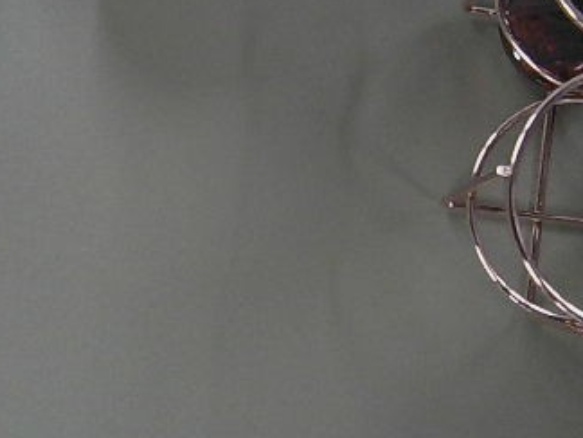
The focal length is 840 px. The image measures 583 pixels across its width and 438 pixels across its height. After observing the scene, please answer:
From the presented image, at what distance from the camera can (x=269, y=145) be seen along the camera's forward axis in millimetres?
374

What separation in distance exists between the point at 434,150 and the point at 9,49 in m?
0.198

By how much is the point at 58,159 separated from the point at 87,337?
8.0cm

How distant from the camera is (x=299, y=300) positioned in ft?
1.214

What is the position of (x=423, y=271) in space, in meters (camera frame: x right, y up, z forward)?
(0.058, -0.023, 0.371)

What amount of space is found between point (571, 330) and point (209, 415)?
0.528ft

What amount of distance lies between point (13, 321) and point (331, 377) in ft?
0.465

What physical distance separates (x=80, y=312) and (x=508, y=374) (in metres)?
0.188

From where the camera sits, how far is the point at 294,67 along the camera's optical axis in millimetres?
375

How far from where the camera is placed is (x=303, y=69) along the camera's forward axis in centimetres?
37.5

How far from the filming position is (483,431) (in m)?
0.368

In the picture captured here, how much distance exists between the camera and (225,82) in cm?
37.5

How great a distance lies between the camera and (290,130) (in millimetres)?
374

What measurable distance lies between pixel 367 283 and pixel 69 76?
163mm

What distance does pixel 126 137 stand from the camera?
373 millimetres

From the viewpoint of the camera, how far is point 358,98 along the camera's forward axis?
375mm

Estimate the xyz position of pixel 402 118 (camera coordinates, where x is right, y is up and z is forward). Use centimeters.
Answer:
(5.0, 4.5, 37.5)

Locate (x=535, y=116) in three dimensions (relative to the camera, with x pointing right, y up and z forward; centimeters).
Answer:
(9.7, 4.1, 33.6)
